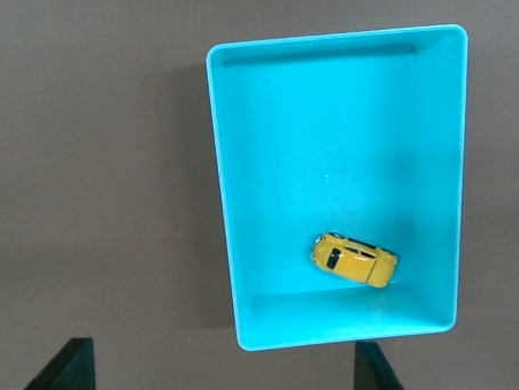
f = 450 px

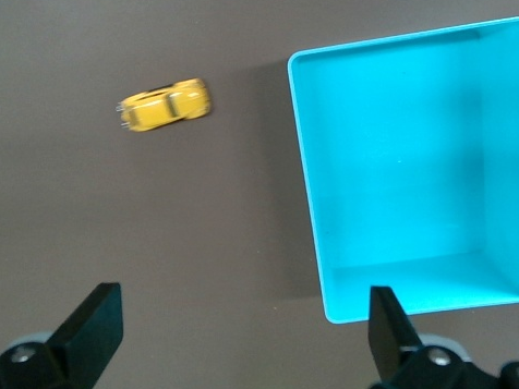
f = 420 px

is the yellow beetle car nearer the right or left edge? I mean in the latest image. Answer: left
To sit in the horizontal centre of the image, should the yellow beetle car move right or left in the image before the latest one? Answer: left
